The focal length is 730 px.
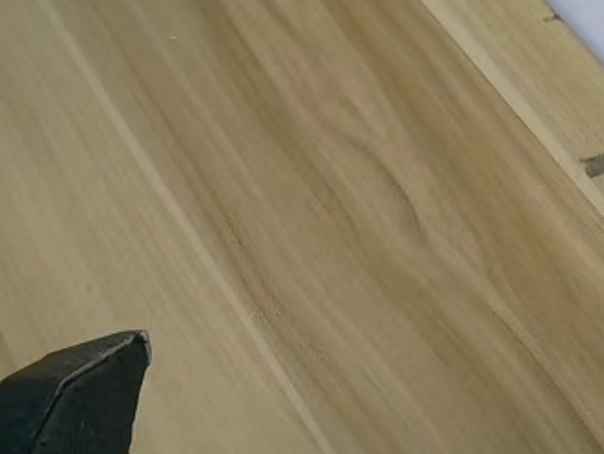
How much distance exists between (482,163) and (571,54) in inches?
2.72

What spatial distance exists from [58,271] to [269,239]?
6.8cm

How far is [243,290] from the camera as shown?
0.765 feet

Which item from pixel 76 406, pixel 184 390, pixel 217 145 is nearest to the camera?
pixel 76 406

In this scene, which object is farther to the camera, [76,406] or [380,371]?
[380,371]

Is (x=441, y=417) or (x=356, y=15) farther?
(x=356, y=15)

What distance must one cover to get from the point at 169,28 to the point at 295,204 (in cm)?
8.9

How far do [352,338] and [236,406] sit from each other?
0.04 meters

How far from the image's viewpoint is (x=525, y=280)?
0.787ft

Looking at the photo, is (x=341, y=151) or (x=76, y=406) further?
(x=341, y=151)

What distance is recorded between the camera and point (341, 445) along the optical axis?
211 mm

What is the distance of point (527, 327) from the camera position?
9.15 inches

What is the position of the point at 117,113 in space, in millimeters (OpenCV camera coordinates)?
(-65, -39, 262)

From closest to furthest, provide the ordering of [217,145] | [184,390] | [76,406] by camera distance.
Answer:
[76,406] → [184,390] → [217,145]

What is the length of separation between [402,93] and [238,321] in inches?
4.28

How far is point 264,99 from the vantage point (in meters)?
0.27

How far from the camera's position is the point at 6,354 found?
0.22 m

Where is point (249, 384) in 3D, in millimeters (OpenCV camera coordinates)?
(-16, 48, 218)

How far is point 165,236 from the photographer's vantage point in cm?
24.1

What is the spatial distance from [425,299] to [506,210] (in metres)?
0.05

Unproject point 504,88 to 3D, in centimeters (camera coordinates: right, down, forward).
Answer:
(7.8, -5.3, 27.8)

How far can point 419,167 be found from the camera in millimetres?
259

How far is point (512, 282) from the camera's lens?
0.24 m
